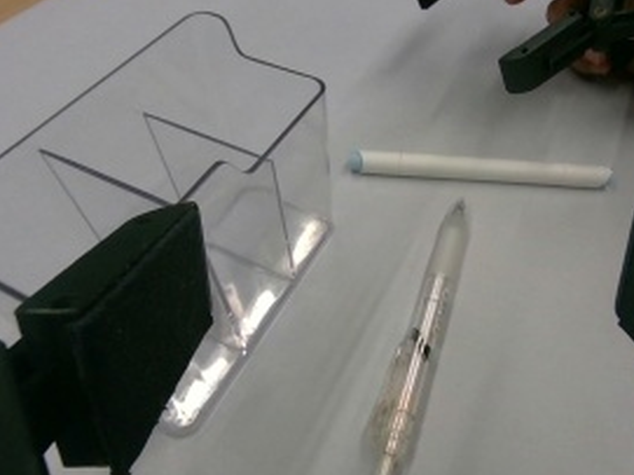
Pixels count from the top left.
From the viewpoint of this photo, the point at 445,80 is 0.34 m away.
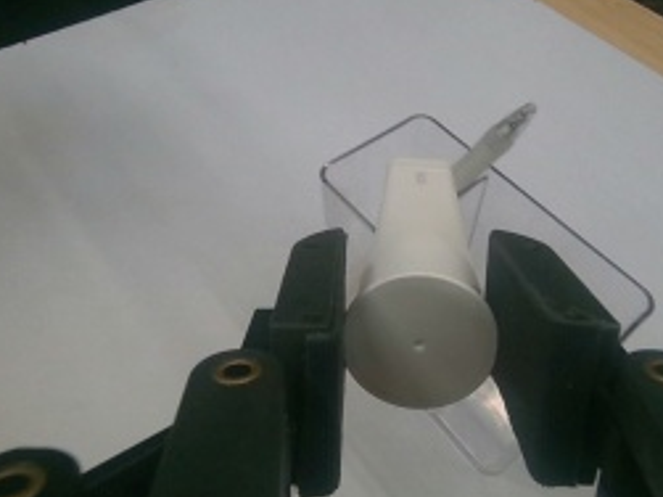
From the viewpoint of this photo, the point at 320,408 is 0.07 m away.
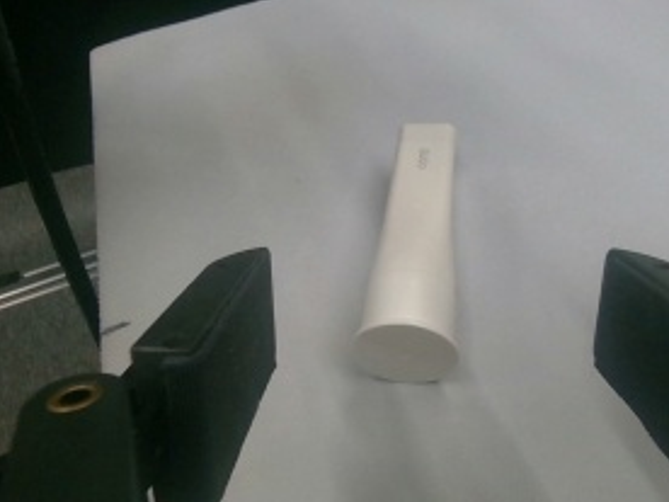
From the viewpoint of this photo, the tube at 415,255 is 0.14 m away.
